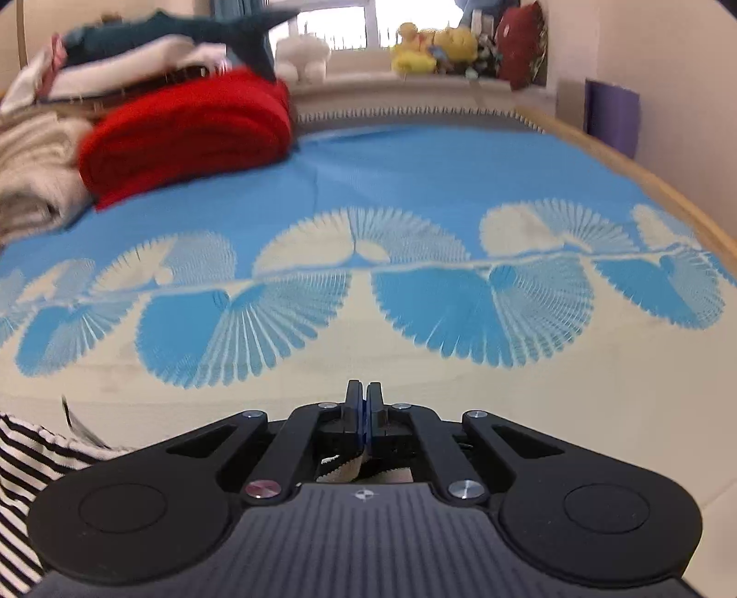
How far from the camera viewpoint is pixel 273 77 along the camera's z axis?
76.3cm

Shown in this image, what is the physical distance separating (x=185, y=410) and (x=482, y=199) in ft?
1.67

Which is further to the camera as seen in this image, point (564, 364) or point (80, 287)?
point (80, 287)

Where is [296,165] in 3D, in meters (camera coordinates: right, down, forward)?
(-0.156, -0.320, 0.702)

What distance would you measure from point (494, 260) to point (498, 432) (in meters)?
0.35

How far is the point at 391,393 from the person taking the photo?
27.2cm

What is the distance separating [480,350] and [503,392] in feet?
0.16

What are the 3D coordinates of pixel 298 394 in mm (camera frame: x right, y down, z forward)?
(-58, 71, 280)

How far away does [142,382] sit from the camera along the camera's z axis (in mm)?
298

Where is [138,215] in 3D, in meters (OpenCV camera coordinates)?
(-0.506, -0.210, 0.619)

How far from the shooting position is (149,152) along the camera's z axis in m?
0.63

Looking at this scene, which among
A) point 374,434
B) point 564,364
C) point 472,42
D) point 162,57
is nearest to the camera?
point 374,434

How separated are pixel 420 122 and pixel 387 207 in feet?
2.04

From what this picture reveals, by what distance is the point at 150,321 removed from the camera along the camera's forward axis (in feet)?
1.21

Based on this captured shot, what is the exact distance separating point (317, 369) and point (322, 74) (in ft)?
3.82

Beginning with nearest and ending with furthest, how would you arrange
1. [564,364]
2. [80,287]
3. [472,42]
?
1. [564,364]
2. [80,287]
3. [472,42]

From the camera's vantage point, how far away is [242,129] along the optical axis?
64.6cm

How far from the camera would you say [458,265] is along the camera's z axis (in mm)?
391

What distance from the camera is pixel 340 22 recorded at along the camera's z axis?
4.729ft

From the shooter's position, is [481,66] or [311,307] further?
[481,66]

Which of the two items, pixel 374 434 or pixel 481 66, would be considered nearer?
pixel 374 434

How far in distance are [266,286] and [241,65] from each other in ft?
2.52

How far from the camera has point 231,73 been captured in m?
0.69
